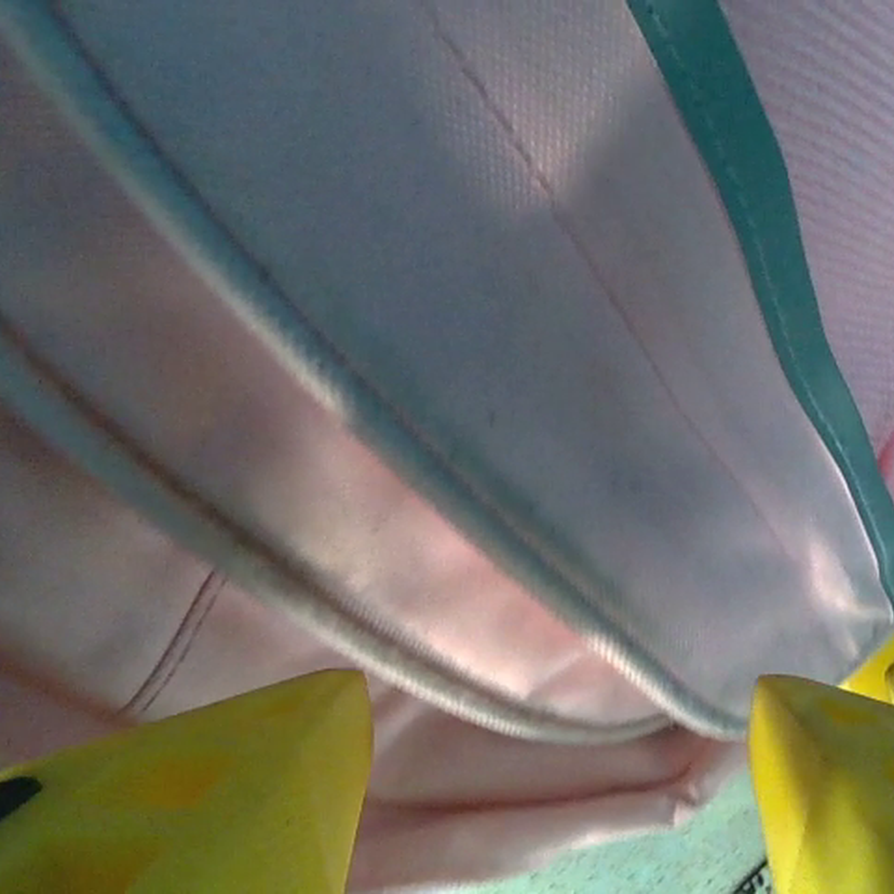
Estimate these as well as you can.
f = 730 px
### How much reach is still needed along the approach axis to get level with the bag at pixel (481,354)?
Estimated 1.9 cm.

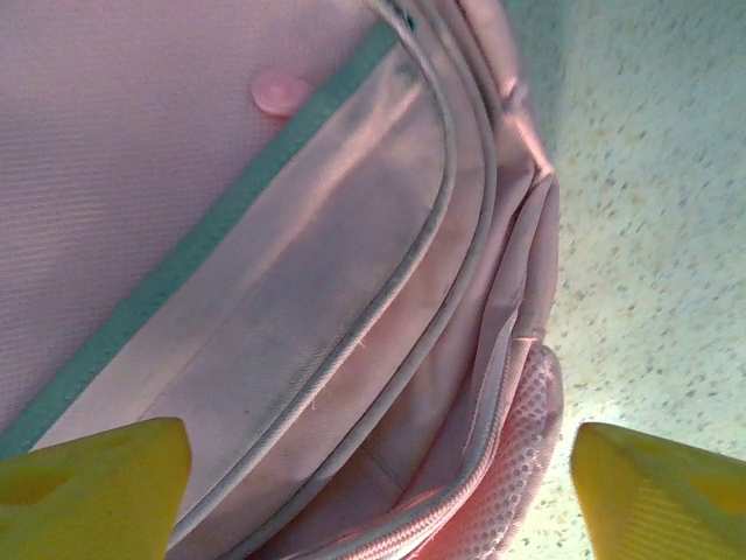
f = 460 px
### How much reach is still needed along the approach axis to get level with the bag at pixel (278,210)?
Estimated 6.2 cm.

